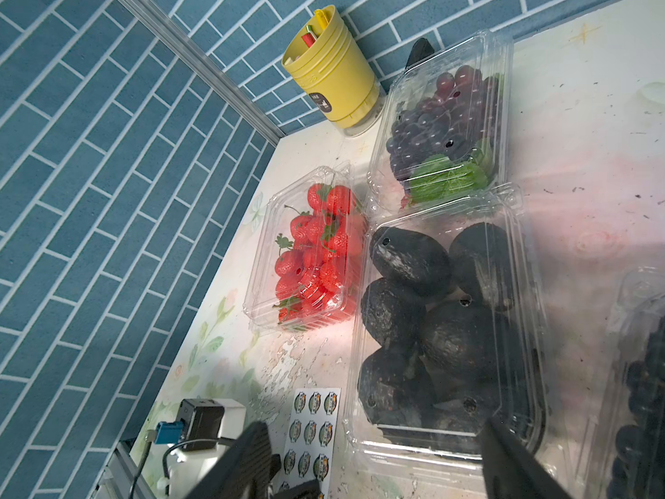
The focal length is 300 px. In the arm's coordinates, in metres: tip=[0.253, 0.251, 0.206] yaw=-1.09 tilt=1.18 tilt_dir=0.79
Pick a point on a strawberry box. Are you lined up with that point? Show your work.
Strawberry box: pixel (303, 286)
Where the gripper would land if lowered straight down: (524, 465)
Offset right in the image ≈ -0.182 m
Offset up in the image ≈ 0.165 m
Image right, in the arm's axes = (cos(yaw), sin(yaw)) = (cos(-1.09), sin(-1.09)) = (0.462, -0.887)
Image up, in the arm's axes = (-sin(yaw), cos(yaw)) = (0.887, 0.462)
Move = offset right × image right + offset up × image up = -0.182 × (0.462, -0.887) + 0.165 × (0.887, 0.462) = (0.062, 0.238) m
Target = tip + move = (0.253, 0.251) + (0.062, 0.238) = (0.315, 0.489) m
Length of the move = √(0.062² + 0.238²) = 0.246 m
Lined up (within 0.02 m)? 0.246 ≥ 0.02, so no
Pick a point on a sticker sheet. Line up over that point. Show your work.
Sticker sheet: pixel (306, 457)
Where the gripper would land if lowered straight down: (524, 465)
Offset right in the image ≈ -0.227 m
Offset up in the image ≈ 0.011 m
Image right, in the arm's axes = (cos(yaw), sin(yaw)) = (cos(-1.09), sin(-1.09)) = (0.462, -0.887)
Image up, in the arm's axes = (-sin(yaw), cos(yaw)) = (0.887, 0.462)
Move = offset right × image right + offset up × image up = -0.227 × (0.462, -0.887) + 0.011 × (0.887, 0.462) = (-0.095, 0.206) m
Target = tip + move = (0.253, 0.251) + (-0.095, 0.206) = (0.158, 0.457) m
Length of the move = √((-0.095)² + 0.206²) = 0.227 m
Lined up to begin with (within 0.02 m)? 0.227 ≥ 0.02, so no
